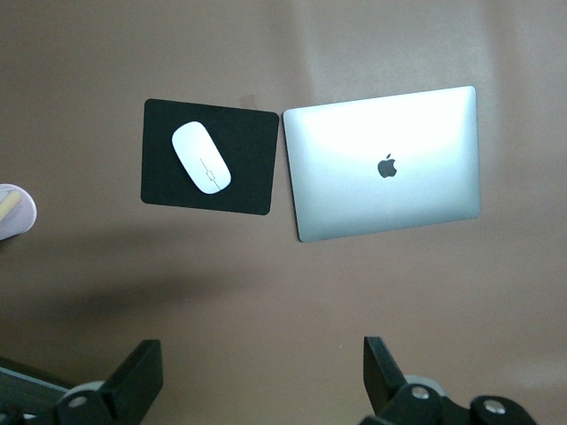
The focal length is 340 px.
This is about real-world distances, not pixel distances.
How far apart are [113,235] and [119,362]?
8.84 inches

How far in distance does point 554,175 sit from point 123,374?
2.229 ft

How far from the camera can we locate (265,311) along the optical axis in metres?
0.583

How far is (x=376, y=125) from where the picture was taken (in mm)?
533

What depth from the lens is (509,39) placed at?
523 mm

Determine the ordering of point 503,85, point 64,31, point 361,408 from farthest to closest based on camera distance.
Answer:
point 361,408
point 503,85
point 64,31

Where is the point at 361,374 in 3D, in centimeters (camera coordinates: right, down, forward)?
(13.4, 28.4, 61.0)

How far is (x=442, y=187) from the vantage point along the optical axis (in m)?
0.554

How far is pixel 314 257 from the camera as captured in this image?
0.570 meters

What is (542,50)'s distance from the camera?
1.732 feet

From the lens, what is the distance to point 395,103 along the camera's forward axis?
1.737 feet

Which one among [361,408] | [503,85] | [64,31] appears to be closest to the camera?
[64,31]

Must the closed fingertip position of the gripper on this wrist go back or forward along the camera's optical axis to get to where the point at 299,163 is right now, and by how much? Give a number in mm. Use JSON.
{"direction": "forward", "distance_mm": 374}

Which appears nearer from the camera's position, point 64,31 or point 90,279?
point 64,31

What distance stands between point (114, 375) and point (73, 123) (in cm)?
51.9

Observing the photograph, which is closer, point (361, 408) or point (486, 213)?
point (486, 213)

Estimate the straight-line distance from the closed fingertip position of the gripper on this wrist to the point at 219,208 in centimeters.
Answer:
40.4

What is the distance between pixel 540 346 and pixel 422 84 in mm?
512

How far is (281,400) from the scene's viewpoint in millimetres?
613

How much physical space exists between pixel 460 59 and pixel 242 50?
33.5 cm

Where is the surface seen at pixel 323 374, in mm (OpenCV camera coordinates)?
(67, 280, 607)

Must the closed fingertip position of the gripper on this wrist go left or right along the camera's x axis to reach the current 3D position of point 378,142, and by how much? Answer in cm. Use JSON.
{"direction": "right", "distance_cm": 15.5}

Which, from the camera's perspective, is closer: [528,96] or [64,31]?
[64,31]

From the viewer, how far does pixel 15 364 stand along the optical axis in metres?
0.580

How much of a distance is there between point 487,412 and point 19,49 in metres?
0.671

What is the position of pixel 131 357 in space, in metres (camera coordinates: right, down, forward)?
(-0.059, 0.054, 0.131)

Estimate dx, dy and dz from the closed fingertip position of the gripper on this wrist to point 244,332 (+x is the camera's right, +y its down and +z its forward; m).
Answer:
(-0.062, 0.137, 0.423)
